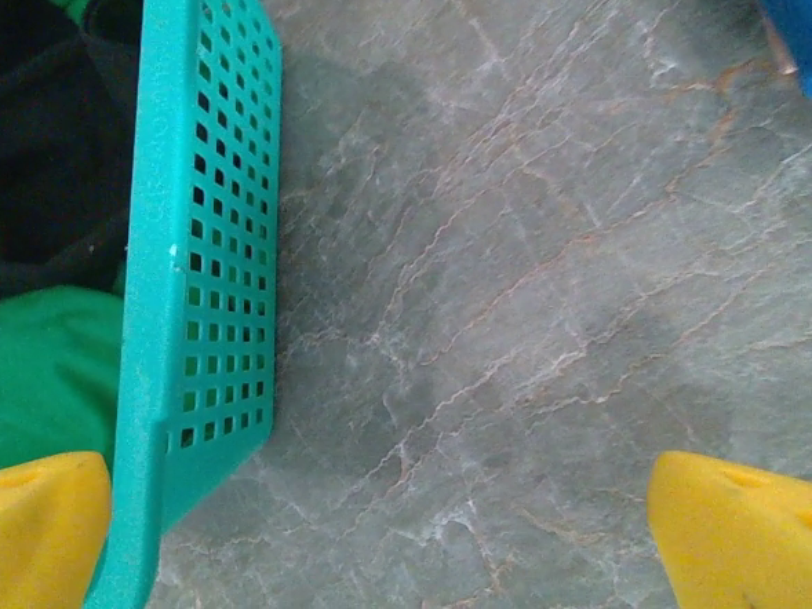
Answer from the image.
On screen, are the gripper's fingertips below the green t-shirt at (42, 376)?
Yes.
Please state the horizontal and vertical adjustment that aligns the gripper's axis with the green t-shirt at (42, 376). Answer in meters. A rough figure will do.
Left 0.12 metres, down 0.05 metres.
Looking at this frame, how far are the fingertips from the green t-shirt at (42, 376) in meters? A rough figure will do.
0.16 metres.
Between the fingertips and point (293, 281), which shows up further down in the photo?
The fingertips.
